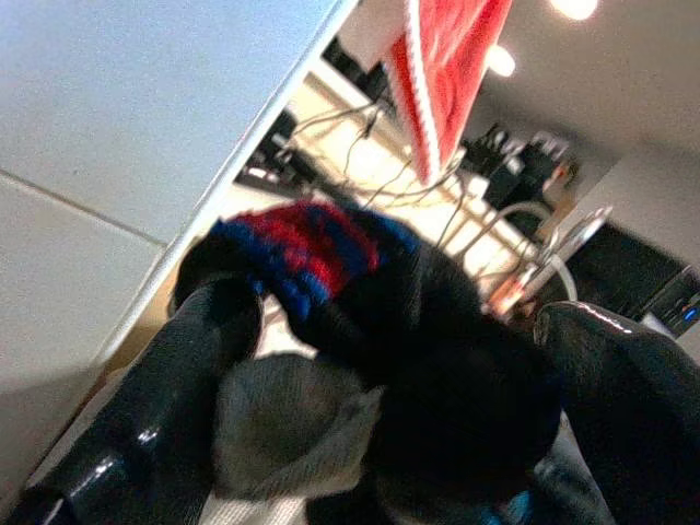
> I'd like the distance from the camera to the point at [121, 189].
8.2 inches
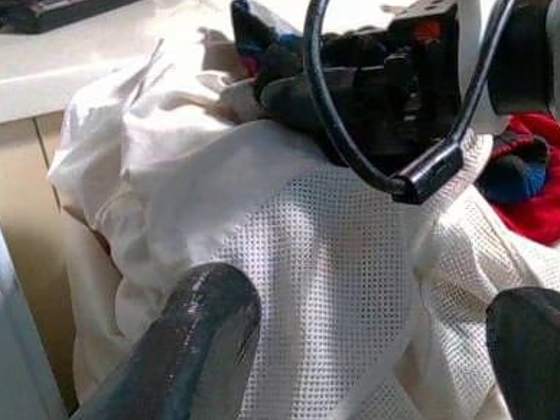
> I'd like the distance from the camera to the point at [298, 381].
9.0 inches
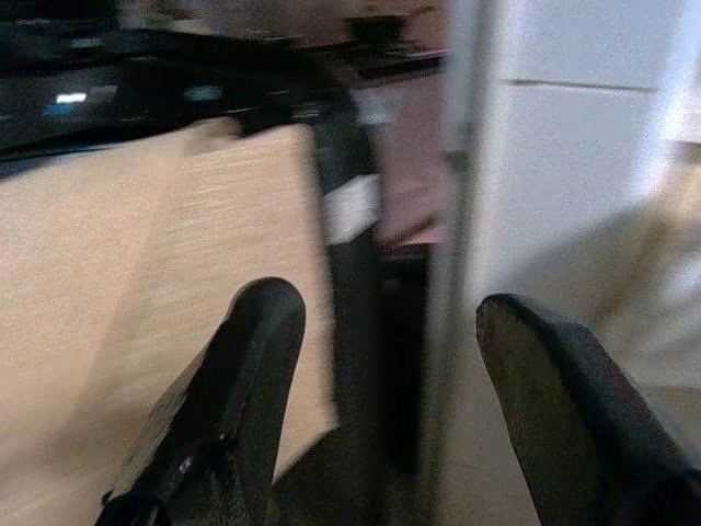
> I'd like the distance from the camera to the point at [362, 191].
13.8 inches
